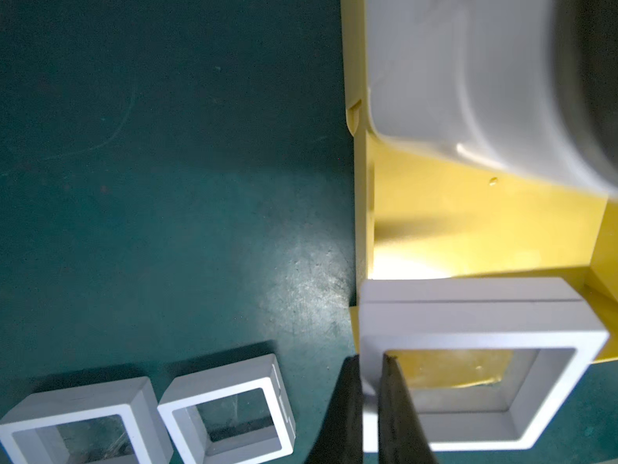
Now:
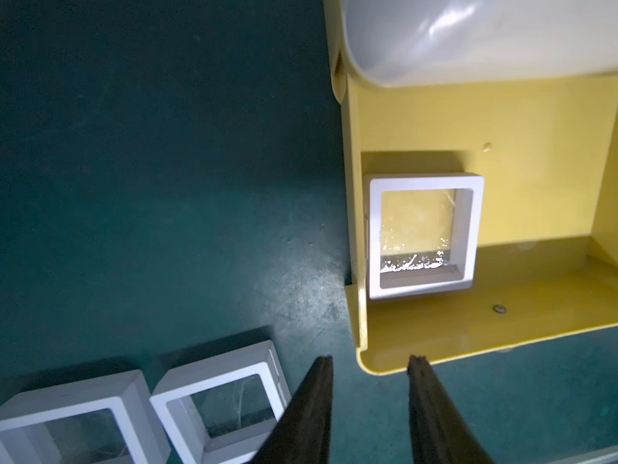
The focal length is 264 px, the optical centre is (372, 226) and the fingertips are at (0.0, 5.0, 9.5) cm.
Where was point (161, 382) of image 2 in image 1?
[168, 390]
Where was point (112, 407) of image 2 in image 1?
[121, 413]
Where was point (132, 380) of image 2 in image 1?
[140, 387]
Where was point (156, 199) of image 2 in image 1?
[169, 217]
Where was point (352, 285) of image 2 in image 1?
[356, 306]
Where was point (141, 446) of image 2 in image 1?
[146, 448]
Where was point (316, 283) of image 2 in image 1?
[320, 303]
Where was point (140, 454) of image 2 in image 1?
[145, 455]
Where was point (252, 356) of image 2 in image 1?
[256, 369]
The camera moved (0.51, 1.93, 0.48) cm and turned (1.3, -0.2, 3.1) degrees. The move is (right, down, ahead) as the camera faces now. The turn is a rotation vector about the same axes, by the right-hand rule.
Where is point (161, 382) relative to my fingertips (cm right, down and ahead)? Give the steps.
Match in image 1: (168, 390)
Lens distortion: small
Without the rotation = (168, 390) rotated by (-1.3, 0.2, -3.1) degrees = (176, 409)
Shift in y = 409 - 382 = 27 px
Pixels from centre = 409 - 226 = 183 px
Depth = (focal length * move down - pixels from centre * move ahead) / shift = (264 * 1.93 - 183 * 0.48) / 27 = (509.52 - 87.84) / 27 = 421.68 / 27 = 15.6 cm
Right of the camera ≈ -12.5 cm
Down from the camera ≈ 8.7 cm
From the fingertips = (right, down, depth) - fingertips = (-12.5, 8.7, 15.6) - (0.0, 5.0, 9.5) = (-12.5, 3.7, 6.1) cm
Between the fingers? no
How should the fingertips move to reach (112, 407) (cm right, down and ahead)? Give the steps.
Match in image 1: (121, 413)
Lens distortion: small
Without the rotation = (121, 413) rotated by (-1.3, 0.2, -3.1) degrees = (129, 435)
Shift in y = 435 - 407 = 28 px
Pixels from centre = 435 - 226 = 209 px
Depth = (focal length * move down - pixels from centre * move ahead) / shift = (264 * 1.93 - 209 * 0.48) / 28 = (509.52 - 100.32) / 28 = 409.2 / 28 = 14.6 cm
Right of the camera ≈ -14.5 cm
Down from the camera ≈ 9.4 cm
From the fingertips = (right, down, depth) - fingertips = (-14.5, 9.4, 14.6) - (0.0, 5.0, 9.5) = (-14.5, 4.4, 5.1) cm
Between the fingers? no
